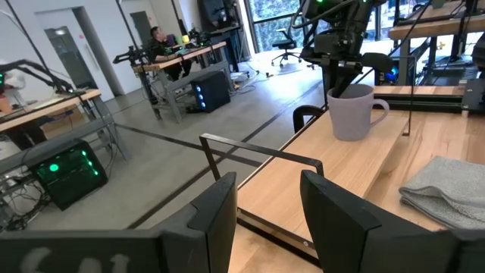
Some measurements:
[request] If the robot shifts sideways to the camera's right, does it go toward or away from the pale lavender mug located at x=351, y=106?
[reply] Toward.
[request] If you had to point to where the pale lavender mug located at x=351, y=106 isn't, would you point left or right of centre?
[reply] Left.
